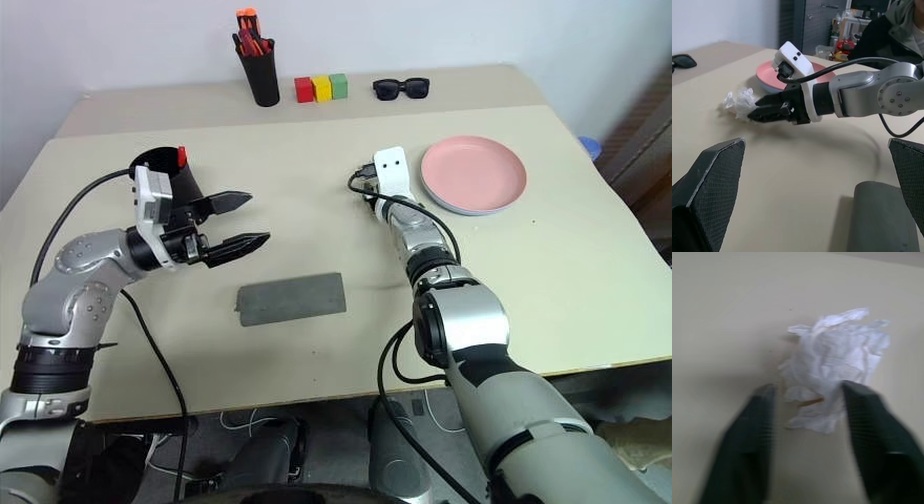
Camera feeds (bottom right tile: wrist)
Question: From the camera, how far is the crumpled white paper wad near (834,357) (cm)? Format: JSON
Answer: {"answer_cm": 10.5}

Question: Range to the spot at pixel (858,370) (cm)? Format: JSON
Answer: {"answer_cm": 11.0}

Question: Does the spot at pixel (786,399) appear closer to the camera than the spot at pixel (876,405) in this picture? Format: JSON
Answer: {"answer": false}

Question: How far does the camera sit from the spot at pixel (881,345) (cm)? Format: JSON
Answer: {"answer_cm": 12.1}

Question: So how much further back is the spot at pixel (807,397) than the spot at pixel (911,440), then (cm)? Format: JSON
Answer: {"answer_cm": 4.2}

